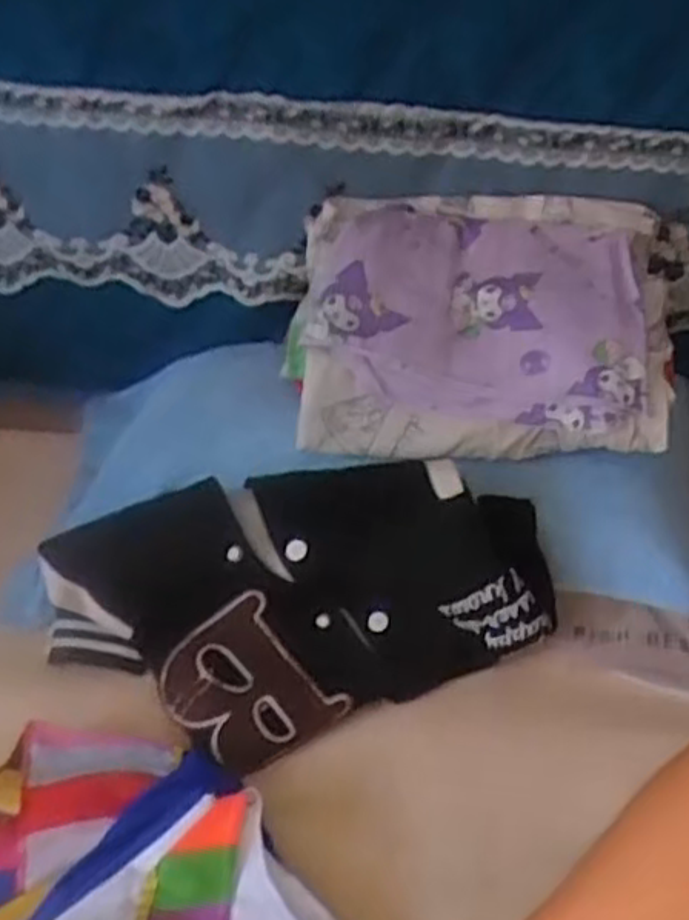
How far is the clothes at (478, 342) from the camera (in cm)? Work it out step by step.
Opposite edges: (288, 335), (670, 338)
Real size ≈ 33.7 cm
Size in pixels = √((670 − 288)² + (338 − 335)²) = 382 px
Focal length ≈ 940 px
Depth = focal length × real size / size in pixels = 940 × 33.7 / 382 = 82.9 cm
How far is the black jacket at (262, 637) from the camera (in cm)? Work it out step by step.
Opposite edges: (51, 663), (511, 496)
Real size ≈ 38.6 cm
Size in pixels = √((511 − 51)² + (663 − 496)²) = 489 px
Depth = focal length × real size / size in pixels = 940 × 38.6 / 489 = 74.2 cm
